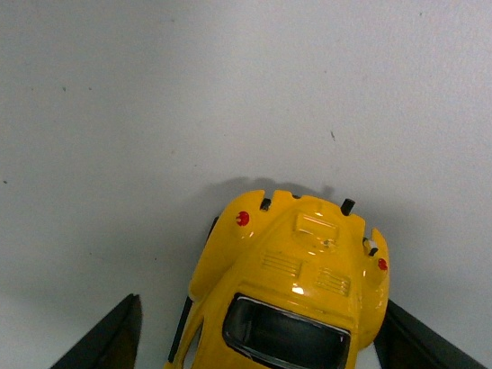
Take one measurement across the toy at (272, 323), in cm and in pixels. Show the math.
Physical size ~ 3.9 cm
Endpoints: (189, 296), (357, 351)
Apparent size = sqrt((357 - 189)**2 + (351 - 296)**2) = 177 px
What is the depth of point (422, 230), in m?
0.095
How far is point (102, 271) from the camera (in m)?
0.116
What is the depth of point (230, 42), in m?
0.080
